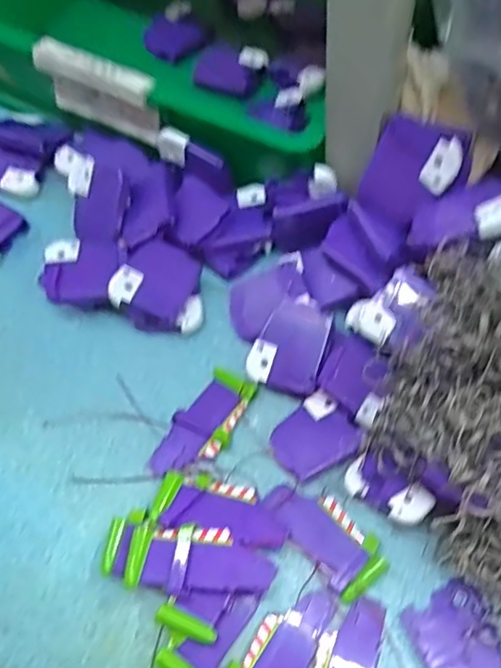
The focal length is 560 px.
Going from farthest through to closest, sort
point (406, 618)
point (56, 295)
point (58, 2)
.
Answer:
point (58, 2), point (56, 295), point (406, 618)

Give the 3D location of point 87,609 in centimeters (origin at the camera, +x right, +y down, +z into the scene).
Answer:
(-10.5, 17.7, 33.9)

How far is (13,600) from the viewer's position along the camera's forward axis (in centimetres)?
34.8

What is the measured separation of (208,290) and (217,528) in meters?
0.19

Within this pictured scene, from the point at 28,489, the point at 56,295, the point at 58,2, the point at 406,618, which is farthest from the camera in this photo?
the point at 58,2

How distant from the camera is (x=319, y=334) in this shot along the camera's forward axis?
0.40 m

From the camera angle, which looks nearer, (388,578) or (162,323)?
(388,578)

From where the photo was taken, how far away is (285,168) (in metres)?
0.48

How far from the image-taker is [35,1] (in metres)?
0.61

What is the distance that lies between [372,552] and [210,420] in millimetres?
146

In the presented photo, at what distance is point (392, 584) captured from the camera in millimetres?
326

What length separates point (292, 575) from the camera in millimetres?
337

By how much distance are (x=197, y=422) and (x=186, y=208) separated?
17.0 centimetres

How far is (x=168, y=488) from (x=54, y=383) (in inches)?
5.10

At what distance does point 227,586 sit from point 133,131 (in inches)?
14.26

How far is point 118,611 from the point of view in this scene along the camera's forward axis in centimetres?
33.6

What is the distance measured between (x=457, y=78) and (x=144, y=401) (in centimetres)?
29.4

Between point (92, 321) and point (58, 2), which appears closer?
point (92, 321)

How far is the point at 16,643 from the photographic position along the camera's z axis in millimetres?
331

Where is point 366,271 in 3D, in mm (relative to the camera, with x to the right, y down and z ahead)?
(85, -41, 413)

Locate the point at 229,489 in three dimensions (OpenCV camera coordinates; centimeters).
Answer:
(-1.4, 10.6, 36.5)

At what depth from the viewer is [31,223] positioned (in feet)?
1.68
